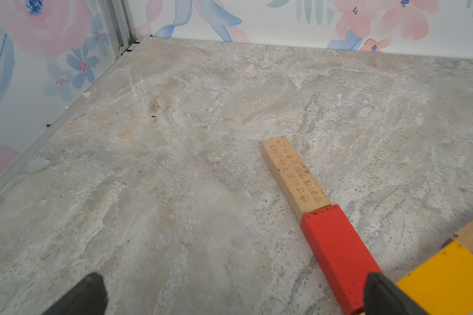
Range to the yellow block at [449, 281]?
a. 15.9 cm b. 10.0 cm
a

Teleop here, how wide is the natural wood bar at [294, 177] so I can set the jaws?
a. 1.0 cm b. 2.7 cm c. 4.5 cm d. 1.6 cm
b

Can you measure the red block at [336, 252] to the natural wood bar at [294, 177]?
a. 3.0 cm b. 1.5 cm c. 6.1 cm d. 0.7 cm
c

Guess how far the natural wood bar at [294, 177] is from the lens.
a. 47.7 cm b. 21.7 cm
b

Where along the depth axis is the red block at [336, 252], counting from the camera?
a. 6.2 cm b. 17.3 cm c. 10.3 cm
b

